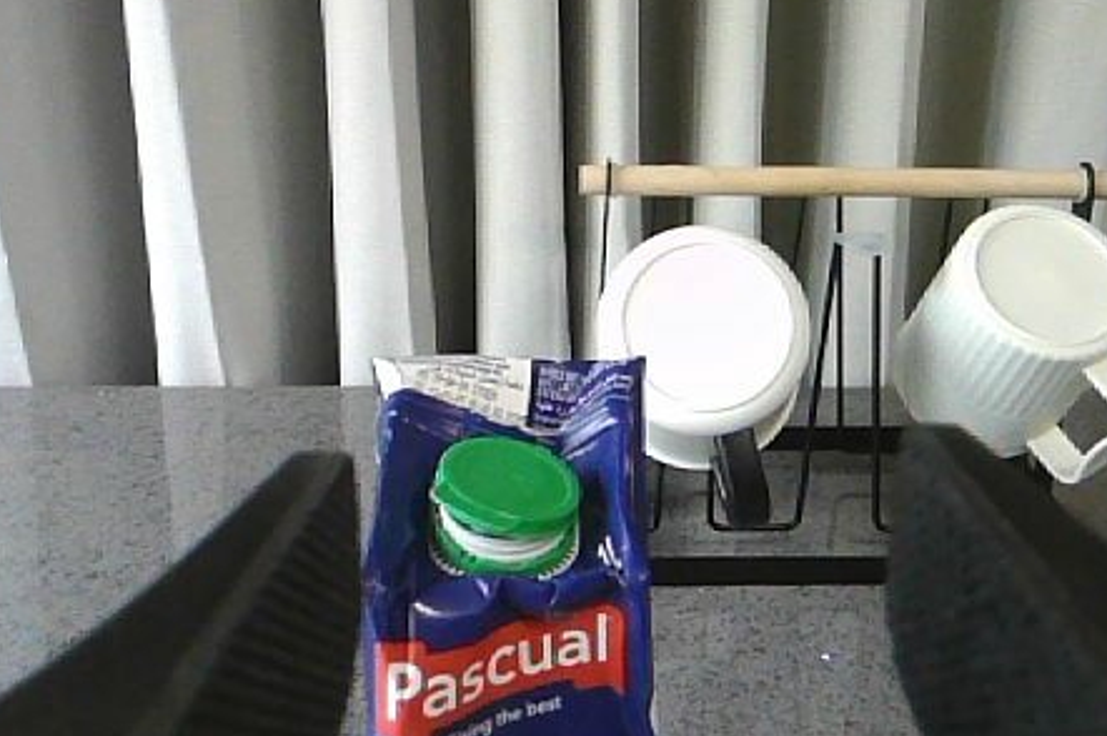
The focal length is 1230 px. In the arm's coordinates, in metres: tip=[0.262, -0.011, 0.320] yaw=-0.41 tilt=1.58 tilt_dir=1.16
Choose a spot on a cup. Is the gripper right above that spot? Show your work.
Cup: at (1023, 314)
Where the gripper would land: below the picture
Gap right in the picture ~ 0.159 m
Gap up in the picture ~ 0.349 m
Picture right, in the arm's axes = (cos(yaw), sin(yaw)) = (cos(-0.41), sin(-0.41)) = (0.917, -0.399)
Picture up, in the arm's axes = (-sin(yaw), cos(yaw)) = (0.399, 0.917)
Move = gap right * picture right + gap up * picture up = 0.159 * (0.917, -0.399) + 0.349 * (0.399, 0.917) = (0.285, 0.257) m
Target = tip + move = (0.262, -0.011) + (0.285, 0.257) = (0.547, 0.246) m
Length of the move = sqrt(0.285**2 + 0.257**2) = 0.384 m
Lined up (within 0.02 m)? 0.384 >= 0.02, so no
